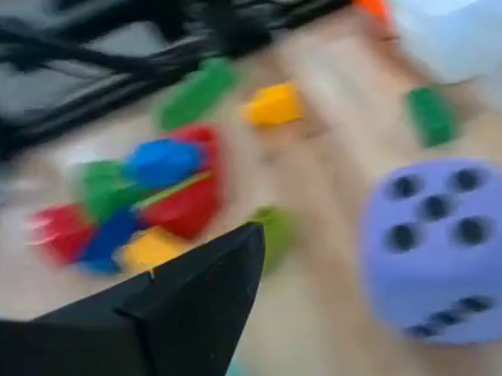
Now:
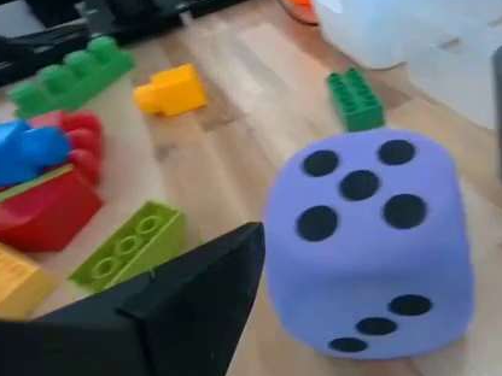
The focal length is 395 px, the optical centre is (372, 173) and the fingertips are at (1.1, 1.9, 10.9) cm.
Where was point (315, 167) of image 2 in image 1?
[397, 191]
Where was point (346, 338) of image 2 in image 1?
[421, 326]
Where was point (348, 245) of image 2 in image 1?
[425, 257]
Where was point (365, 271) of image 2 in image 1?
[437, 277]
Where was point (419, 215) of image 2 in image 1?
[483, 234]
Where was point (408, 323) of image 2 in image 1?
[473, 317]
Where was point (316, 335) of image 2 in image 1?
[398, 323]
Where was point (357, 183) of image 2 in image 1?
[432, 207]
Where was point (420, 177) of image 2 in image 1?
[485, 202]
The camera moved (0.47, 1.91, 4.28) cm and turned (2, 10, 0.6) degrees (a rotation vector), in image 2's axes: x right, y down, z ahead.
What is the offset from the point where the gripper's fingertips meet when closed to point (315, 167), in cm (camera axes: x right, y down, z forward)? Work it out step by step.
Same point in image 1: (397, 191)
Lens distortion: small
With the camera's turn undone = (397, 191) rotated by (-2, -10, -0.6) degrees = (328, 205)
Shift in y = 205 − 167 = 38 px
Pixels from centre = 205 − 173 = 32 px
Depth = (focal length × move down − pixels from centre × move ahead) / shift = (395 × 1.91 − 32 × 4.28) / 38 = (754.45 − 136.96) / 38 = 617.49 / 38 = 16.2 cm
Right of the camera = (x − centre x) × depth / focal length = (315 − 372) × 16.2 / 395 = -2.3 cm
Down from the camera = (y − centre y) × depth / focal length = (167 − 173) × 16.2 / 395 = -0.2 cm
From the fingertips = (right, down, depth) − fingertips = (-2.3, -0.2, 16.2) − (1.1, 1.9, 10.9) = (-3.4, -2.1, 5.3) cm
Between the fingers? no
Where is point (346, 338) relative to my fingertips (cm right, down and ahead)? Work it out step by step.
Same point in image 1: (421, 326)
Lens distortion: small
With the camera's turn undone = (421, 326) rotated by (-2, -10, -0.6) degrees = (354, 341)
Shift in x = 354 − 346 = 8 px, too small to triangulate
Estimated depth ≈ 15.8 cm
Right of the camera = (x − centre x) × depth / focal length = (346 − 372) × 15.8 / 395 = -1.0 cm
Down from the camera = (y − centre y) × depth / focal length = (338 − 173) × 15.8 / 395 = 6.6 cm
From the fingertips = (right, down, depth) − fingertips = (-1.0, 6.6, 15.8) − (1.1, 1.9, 10.9) = (-2.1, 4.7, 4.9) cm
Between the fingers? no
